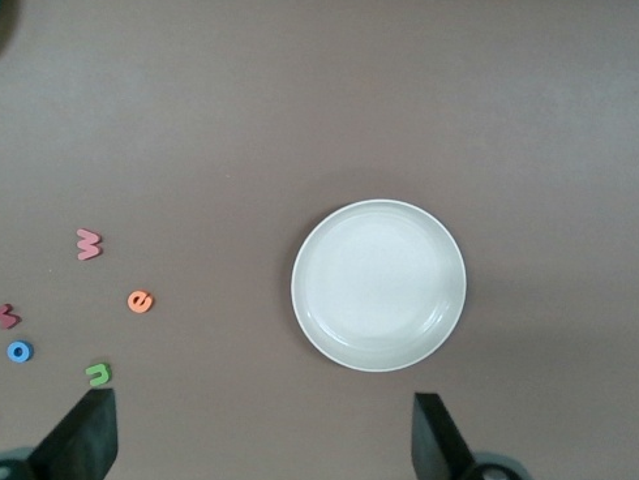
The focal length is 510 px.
Input: The gripper must shift which way to line up with the beige plate near (377, 283), left or right?
Output: right
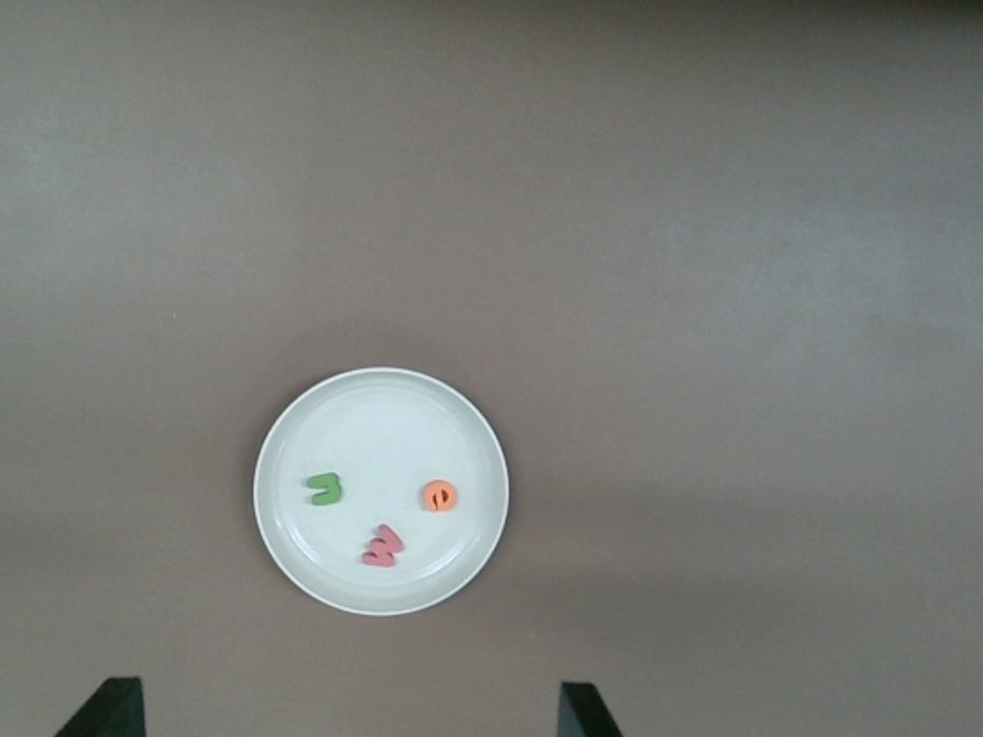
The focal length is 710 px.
Input: The gripper must shift which way to line up with the beige plate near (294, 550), left or right?
Output: left
